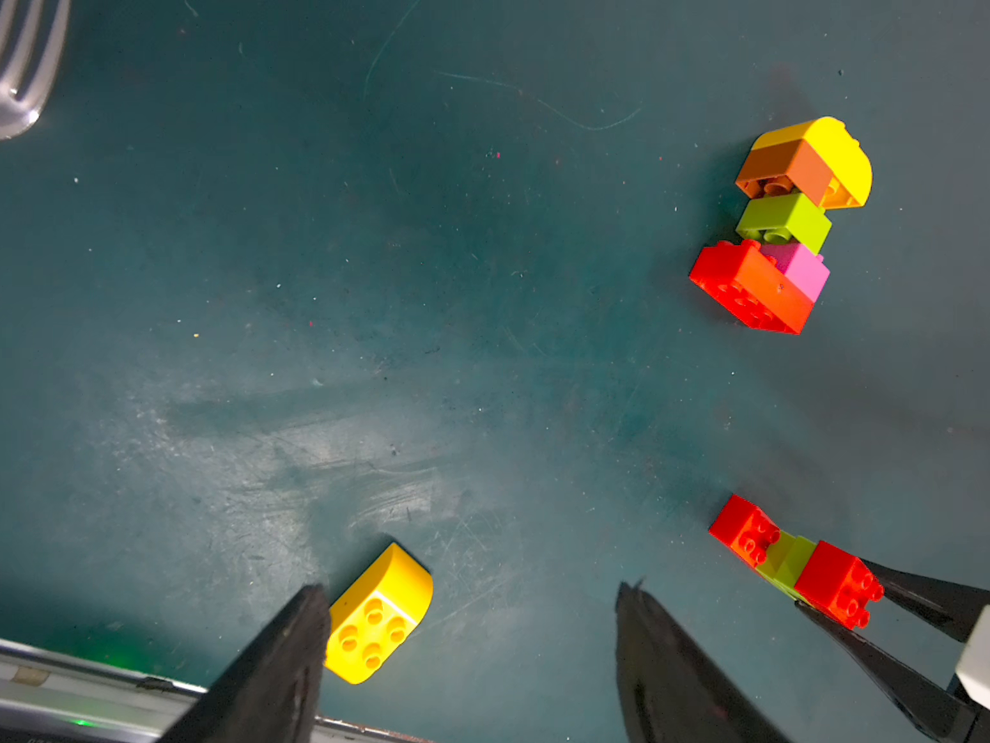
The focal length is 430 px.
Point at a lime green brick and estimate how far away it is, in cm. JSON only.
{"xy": [778, 219], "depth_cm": 22.4}
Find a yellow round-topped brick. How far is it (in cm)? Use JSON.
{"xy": [382, 605], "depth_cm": 20.4}
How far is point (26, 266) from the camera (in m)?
0.156
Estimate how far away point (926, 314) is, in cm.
32.8
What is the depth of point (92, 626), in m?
0.185
